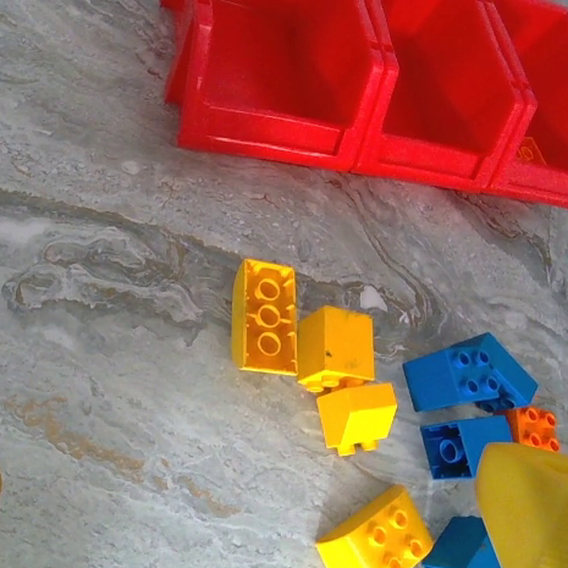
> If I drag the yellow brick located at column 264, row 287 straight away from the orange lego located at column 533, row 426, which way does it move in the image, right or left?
Left.
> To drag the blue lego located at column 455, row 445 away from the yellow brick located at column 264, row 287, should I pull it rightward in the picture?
Yes.
